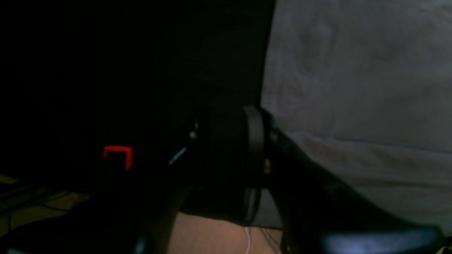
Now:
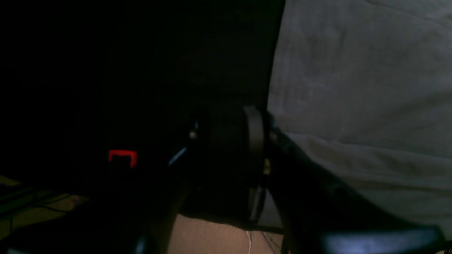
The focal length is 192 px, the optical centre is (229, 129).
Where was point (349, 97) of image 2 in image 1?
[343, 94]
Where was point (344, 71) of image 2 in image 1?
[337, 67]
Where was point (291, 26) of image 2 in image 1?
[283, 23]
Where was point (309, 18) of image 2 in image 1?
[300, 15]
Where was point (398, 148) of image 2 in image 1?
[394, 144]
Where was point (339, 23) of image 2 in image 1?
[331, 19]
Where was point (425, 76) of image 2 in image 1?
[421, 70]
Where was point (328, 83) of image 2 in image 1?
[322, 80]
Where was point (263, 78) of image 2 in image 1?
[256, 77]
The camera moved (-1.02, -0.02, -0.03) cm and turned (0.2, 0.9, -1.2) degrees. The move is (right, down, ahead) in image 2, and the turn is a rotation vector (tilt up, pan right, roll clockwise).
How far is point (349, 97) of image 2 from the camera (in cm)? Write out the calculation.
Match in image 1: (343, 94)
Lens distortion: small
Without the rotation = (343, 94) rotated by (-0.2, -0.9, 1.2) degrees = (340, 97)
Parallax in x = 340 - 349 = -9 px, too small to triangulate
Estimated depth ≈ 20.9 cm
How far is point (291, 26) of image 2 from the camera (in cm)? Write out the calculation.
Match in image 1: (283, 23)
Lens distortion: small
Without the rotation = (283, 23) rotated by (-0.2, -0.9, 1.2) degrees = (282, 25)
Parallax in x = 282 - 291 = -9 px, too small to triangulate
Estimated depth ≈ 20.7 cm
